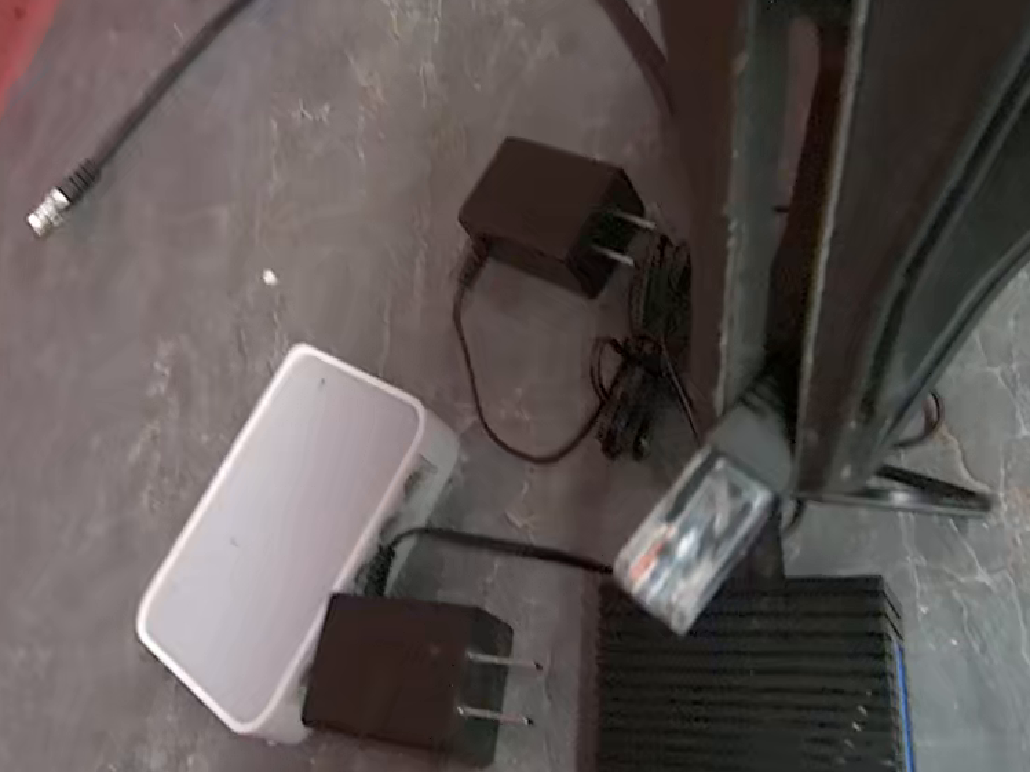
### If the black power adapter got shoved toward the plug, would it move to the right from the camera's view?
yes

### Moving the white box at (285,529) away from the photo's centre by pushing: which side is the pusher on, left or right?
right

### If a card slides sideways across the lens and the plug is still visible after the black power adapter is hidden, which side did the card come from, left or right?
left

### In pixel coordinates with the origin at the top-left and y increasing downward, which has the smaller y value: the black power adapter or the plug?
the plug

